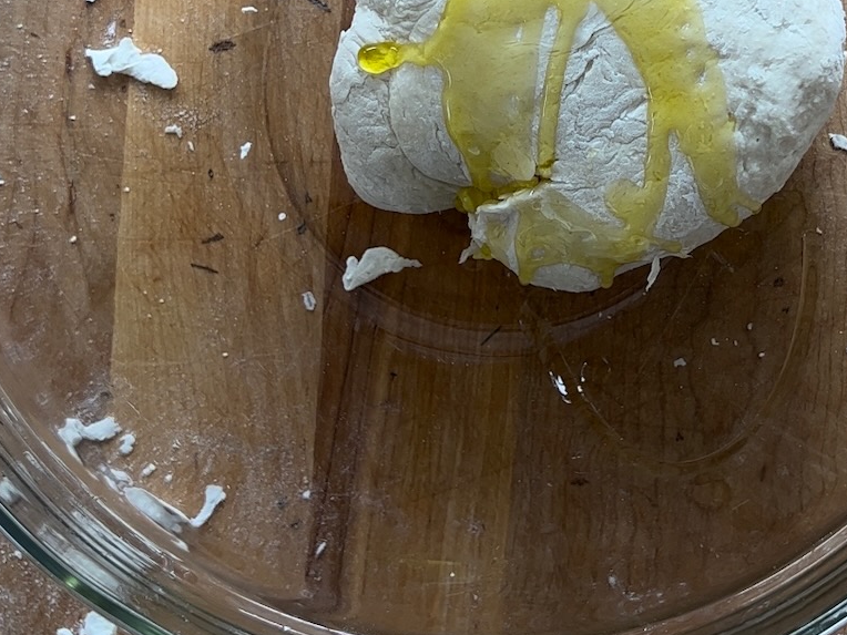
Looking at this photo, what's the depth of pixel column 399, row 451 (cm)? Just the number. 43.5
Looking at this photo, what's the depth of the floured dough near column 608, row 84 (cm)? Just the number. 39.2
Looking at this photo, what's the depth of the flour crumb near column 132, row 63 (cm)? Just the number. 43.5
Looking at this photo, what's the depth of pixel column 282, row 88 (cm)? Just the number. 44.0
